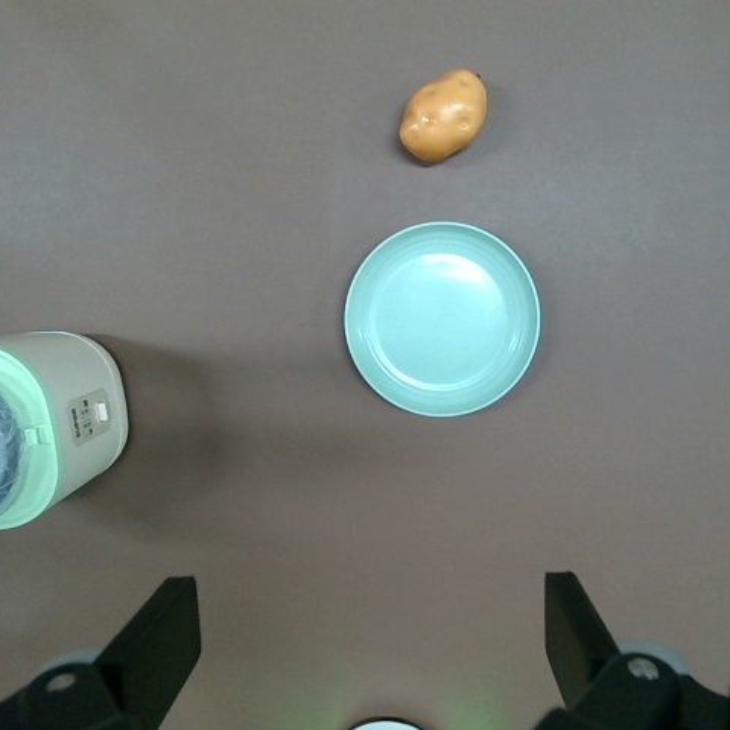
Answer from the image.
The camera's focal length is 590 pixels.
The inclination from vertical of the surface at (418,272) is 88°.
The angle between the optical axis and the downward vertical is 10°.
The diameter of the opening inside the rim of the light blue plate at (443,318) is 18 cm.
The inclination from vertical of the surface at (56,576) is 90°.
